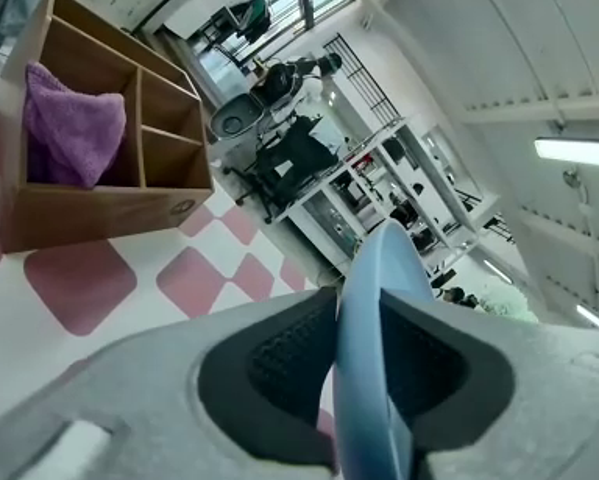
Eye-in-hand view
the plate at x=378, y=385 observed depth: 0.09m.
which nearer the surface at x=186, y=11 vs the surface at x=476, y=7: The surface at x=476, y=7.
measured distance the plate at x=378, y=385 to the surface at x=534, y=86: 2.59m.
